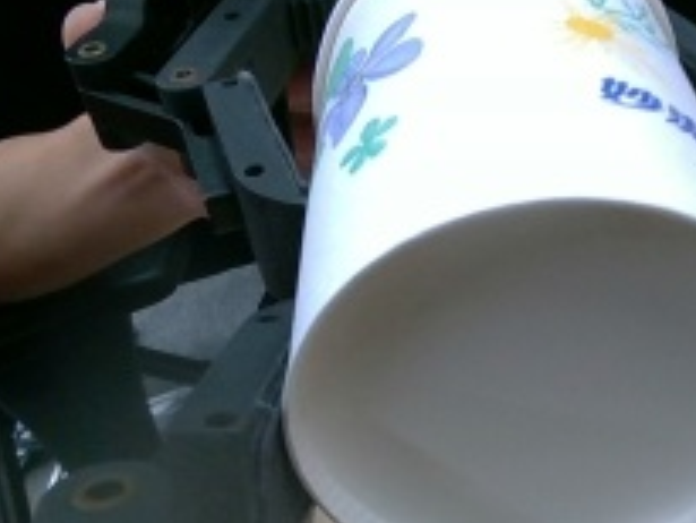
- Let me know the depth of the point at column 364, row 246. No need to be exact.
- around 0.06 m
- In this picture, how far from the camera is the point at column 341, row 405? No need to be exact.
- around 0.07 m
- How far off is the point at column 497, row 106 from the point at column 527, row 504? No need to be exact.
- around 0.04 m
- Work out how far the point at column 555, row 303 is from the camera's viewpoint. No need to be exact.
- around 0.06 m
